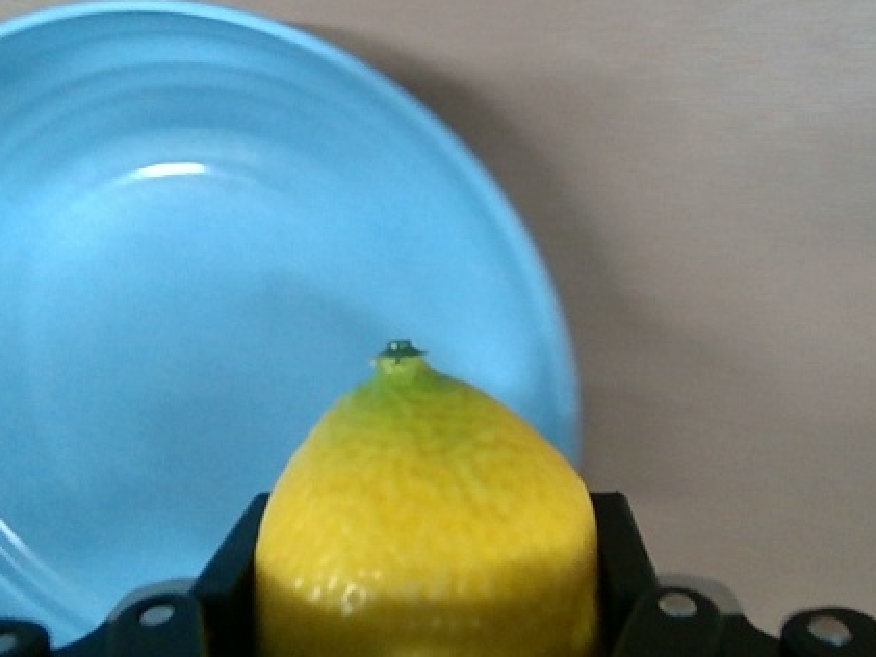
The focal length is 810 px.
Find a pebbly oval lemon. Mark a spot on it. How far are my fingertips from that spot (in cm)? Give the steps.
Where the fingertips would meet: at (440, 522), depth ~ 16.4 cm
Pebbly oval lemon: at (427, 562), depth ~ 11.0 cm
Ahead = object depth - fingertip depth = 11.0 - 16.4 = -5.4 cm
Right of the fingertips ~ 0.2 cm
Down from the fingertips ~ -1.4 cm
Straight-line distance = sqrt(ahead**2 + right**2 + down**2) = sqrt((-5.4)**2 + 0.2**2 + (-1.4)**2) = 5.6 cm
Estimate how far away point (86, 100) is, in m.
0.196
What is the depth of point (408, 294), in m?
0.203
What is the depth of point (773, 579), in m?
0.218
